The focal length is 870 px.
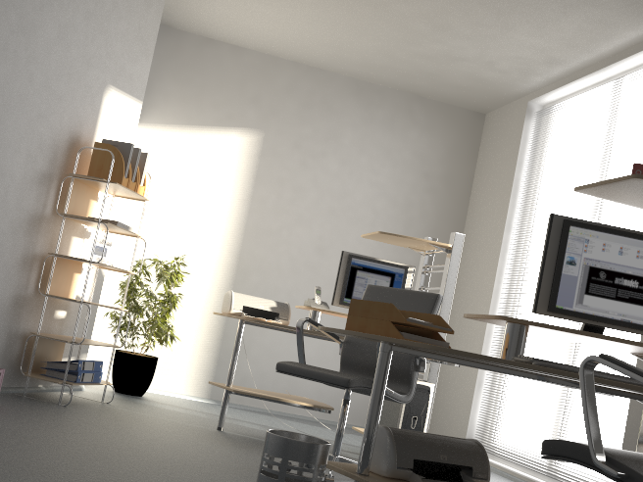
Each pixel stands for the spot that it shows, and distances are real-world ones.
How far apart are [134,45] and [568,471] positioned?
163 inches

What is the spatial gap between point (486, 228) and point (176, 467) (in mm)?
4259

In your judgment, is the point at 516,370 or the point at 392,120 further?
the point at 392,120

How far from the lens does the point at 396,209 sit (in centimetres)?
769

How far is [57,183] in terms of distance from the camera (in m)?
5.39

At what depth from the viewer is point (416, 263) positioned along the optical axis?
25.3 feet

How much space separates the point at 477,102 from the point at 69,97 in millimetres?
3733

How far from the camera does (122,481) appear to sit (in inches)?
129

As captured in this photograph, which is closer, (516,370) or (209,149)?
(516,370)

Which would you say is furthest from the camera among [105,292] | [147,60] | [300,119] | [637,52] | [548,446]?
[300,119]

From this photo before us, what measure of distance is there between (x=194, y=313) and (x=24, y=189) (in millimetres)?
2400

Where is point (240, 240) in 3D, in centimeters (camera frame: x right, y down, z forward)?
(-68, 0, 731)

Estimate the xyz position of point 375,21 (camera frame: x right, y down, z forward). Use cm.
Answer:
(39, -157, 627)

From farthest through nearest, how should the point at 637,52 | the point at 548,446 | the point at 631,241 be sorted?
the point at 637,52 → the point at 631,241 → the point at 548,446

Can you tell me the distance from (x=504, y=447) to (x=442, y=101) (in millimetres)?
3131

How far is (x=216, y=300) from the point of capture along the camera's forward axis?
7223mm

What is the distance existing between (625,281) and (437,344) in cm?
80

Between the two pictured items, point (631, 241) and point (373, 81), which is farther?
point (373, 81)

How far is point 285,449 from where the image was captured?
263 cm

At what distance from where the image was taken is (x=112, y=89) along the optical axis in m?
5.89

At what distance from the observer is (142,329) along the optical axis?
6480mm

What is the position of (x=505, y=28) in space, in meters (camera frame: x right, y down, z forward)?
(1.24, -1.43, 5.96)

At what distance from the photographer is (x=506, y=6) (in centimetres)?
561
